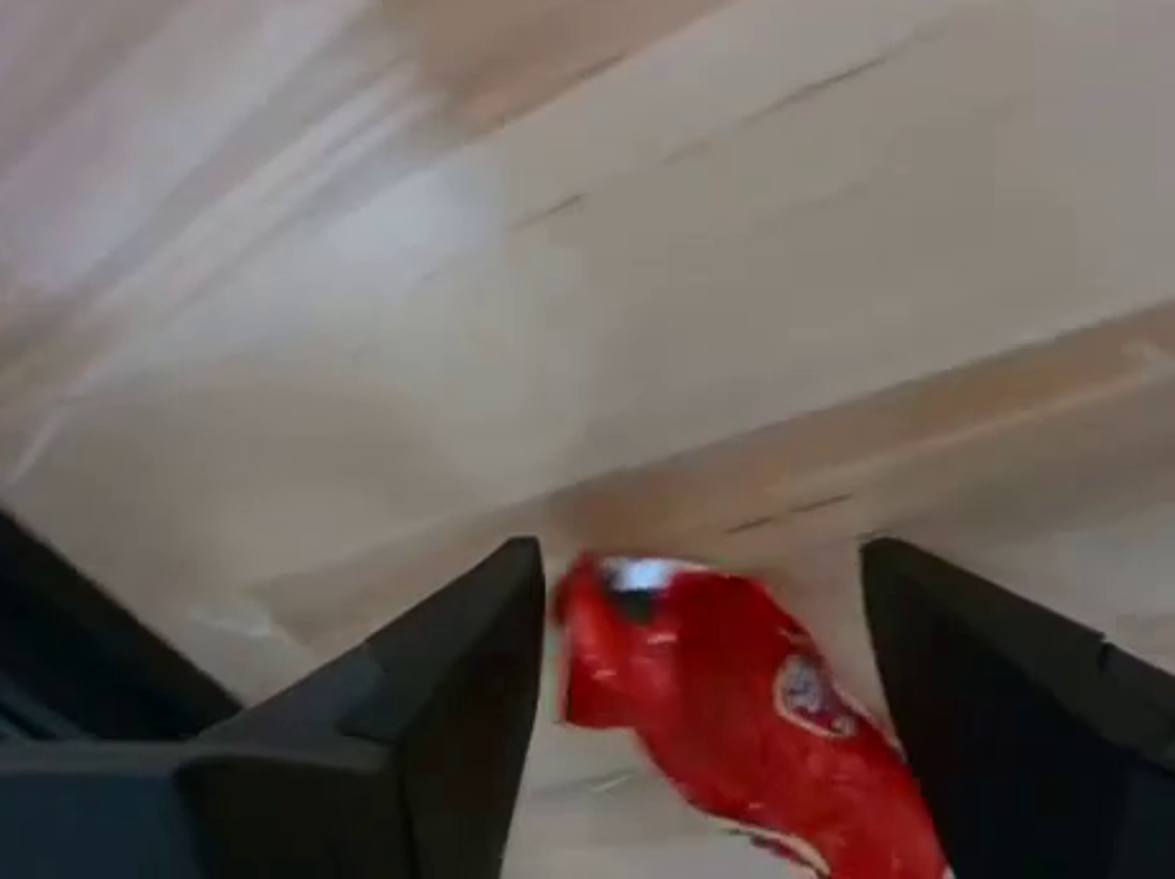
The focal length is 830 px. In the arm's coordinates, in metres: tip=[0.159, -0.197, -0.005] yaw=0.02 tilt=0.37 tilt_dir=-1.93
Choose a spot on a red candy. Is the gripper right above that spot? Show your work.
Red candy: pixel (742, 712)
Spot straight below the gripper: (710, 572)
Error right in the picture ≈ 0.006 m
Error up in the picture ≈ -0.012 m
Picture right, in the arm's axes = (cos(yaw), sin(yaw)) = (cos(0.02), sin(0.02)) = (1.000, 0.020)
Picture up, in the arm's axes = (-sin(yaw), cos(yaw)) = (-0.020, 1.000)
Move = error right × picture right + error up × picture up = 0.006 × (1.000, 0.020) + (-0.012) × (-0.020, 1.000) = (0.006, -0.012) m
Target = tip + move = (0.159, -0.197) + (0.006, -0.012) = (0.165, -0.209) m
Length of the move = √(0.006² + (-0.012)²) = 0.013 m
Lined up (within 0.02 m)? 0.013 < 0.02, so yes
